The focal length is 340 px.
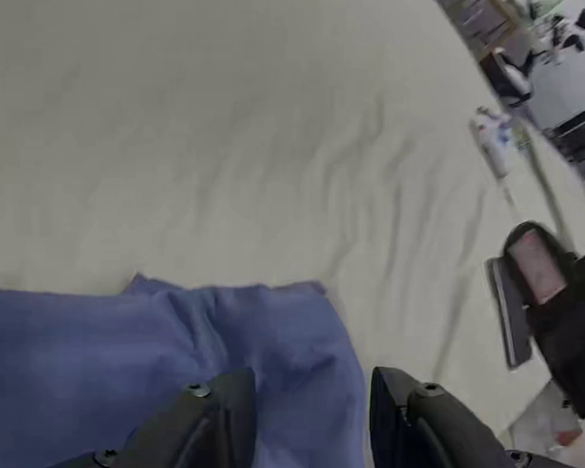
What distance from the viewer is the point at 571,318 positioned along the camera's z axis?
0.130m

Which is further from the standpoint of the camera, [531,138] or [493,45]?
[493,45]

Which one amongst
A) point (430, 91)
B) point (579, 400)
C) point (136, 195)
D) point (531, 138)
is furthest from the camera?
point (531, 138)

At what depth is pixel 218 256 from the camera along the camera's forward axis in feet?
0.772

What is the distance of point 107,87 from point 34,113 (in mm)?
62

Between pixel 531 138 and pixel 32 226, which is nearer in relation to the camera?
pixel 32 226

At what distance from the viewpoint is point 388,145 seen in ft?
1.281

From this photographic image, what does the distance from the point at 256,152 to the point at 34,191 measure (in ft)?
0.583

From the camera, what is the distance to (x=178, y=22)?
0.281 meters

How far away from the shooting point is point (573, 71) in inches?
115.86

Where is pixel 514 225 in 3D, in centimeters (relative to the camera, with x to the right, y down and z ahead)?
(40.1, -1.3, 52.1)

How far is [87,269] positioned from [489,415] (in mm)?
440

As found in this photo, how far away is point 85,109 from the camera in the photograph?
209 millimetres

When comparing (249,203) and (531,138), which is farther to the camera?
(531,138)

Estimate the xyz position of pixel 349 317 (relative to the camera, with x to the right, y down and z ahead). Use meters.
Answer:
(0.048, 0.071, 0.276)

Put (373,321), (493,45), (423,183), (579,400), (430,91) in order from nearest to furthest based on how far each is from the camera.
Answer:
(579,400)
(373,321)
(423,183)
(430,91)
(493,45)

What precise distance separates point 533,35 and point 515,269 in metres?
4.336

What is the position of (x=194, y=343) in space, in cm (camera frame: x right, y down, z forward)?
(-5.9, 6.6, 19.2)

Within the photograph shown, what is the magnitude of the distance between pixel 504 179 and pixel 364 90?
37.1cm

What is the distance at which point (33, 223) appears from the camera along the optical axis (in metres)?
0.170

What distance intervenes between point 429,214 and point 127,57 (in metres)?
0.364

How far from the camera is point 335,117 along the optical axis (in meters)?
0.355

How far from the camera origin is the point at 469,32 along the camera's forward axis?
367.7cm
